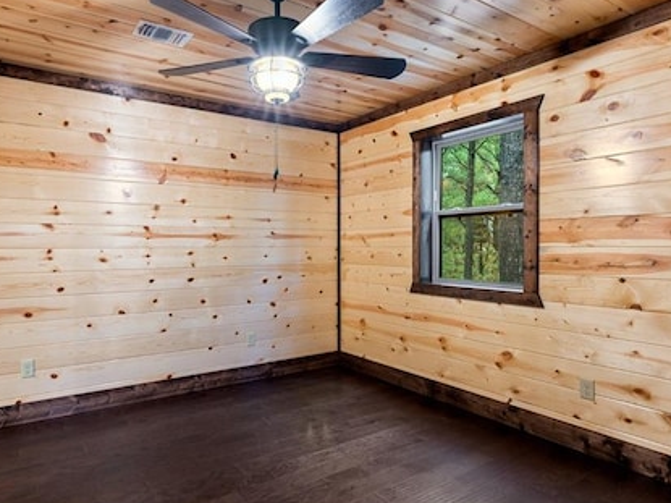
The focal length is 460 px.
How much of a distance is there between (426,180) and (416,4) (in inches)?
67.8

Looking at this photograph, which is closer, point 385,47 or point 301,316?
point 385,47

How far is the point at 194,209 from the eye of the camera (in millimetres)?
3881

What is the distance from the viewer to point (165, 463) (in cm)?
264

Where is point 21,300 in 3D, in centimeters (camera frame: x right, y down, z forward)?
(-226, 35, 311)

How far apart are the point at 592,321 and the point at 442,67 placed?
6.43 ft

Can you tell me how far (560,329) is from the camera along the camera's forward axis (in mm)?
3035

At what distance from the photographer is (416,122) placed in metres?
3.95

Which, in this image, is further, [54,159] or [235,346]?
[235,346]

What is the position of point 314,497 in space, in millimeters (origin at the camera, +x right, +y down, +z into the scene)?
(-116, 1257, 2355)

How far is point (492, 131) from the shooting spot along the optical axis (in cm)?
357

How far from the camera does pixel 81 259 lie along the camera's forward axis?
335 cm

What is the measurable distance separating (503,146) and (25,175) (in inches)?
139

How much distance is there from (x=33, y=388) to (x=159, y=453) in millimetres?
1202

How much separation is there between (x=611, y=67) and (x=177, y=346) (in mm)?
3647

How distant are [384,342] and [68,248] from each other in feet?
9.15

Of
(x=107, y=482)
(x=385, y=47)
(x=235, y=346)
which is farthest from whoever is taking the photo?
(x=235, y=346)

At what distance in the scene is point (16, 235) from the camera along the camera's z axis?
309 cm

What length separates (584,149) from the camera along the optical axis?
2901 millimetres

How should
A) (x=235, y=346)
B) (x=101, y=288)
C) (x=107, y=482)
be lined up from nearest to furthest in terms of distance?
1. (x=107, y=482)
2. (x=101, y=288)
3. (x=235, y=346)

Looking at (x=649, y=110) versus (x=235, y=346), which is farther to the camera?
(x=235, y=346)

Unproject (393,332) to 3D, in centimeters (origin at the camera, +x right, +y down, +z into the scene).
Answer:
(51, 73, 419)

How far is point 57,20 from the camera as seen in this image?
8.10 ft
